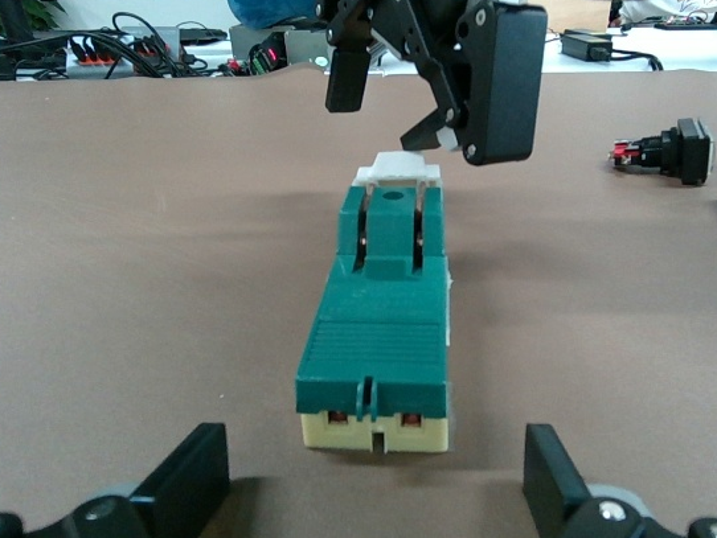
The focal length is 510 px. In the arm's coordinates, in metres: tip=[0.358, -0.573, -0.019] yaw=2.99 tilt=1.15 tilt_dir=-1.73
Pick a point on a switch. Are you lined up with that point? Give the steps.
Switch: pixel (379, 321)
Going straight down, the gripper lands at: (375, 454)
Offset right in the picture ~ 0.002 m
Offset up in the picture ~ 0.022 m
Picture right, in the arm's axes = (cos(yaw), sin(yaw)) = (cos(2.99), sin(2.99)) = (-0.989, 0.151)
Picture up, in the arm's axes = (-sin(yaw), cos(yaw)) = (-0.151, -0.989)
Move = offset right * picture right + offset up * picture up = 0.002 * (-0.989, 0.151) + 0.022 * (-0.151, -0.989) = (-0.005, -0.021) m
New position = tip + move = (0.358, -0.573) + (-0.005, -0.021) = (0.353, -0.594) m
Length of the move = sqrt((-0.005)**2 + (-0.021)**2) = 0.022 m
Lined up (within 0.02 m)? 0.022 >= 0.02, so no
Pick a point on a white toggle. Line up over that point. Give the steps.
White toggle: pixel (400, 172)
Going straight down, the gripper lands at: (375, 454)
Offset right in the picture ~ 0.009 m
Offset up in the picture ~ 0.109 m
Picture right, in the arm's axes = (cos(yaw), sin(yaw)) = (cos(2.99), sin(2.99)) = (-0.989, 0.151)
Picture up, in the arm's axes = (-sin(yaw), cos(yaw)) = (-0.151, -0.989)
Move = offset right * picture right + offset up * picture up = 0.009 * (-0.989, 0.151) + 0.109 * (-0.151, -0.989) = (-0.025, -0.106) m
New position = tip + move = (0.358, -0.573) + (-0.025, -0.106) = (0.333, -0.679) m
Length of the move = sqrt((-0.025)**2 + (-0.106)**2) = 0.109 m
Lined up before moving (within 0.02 m)? 0.109 >= 0.02, so no
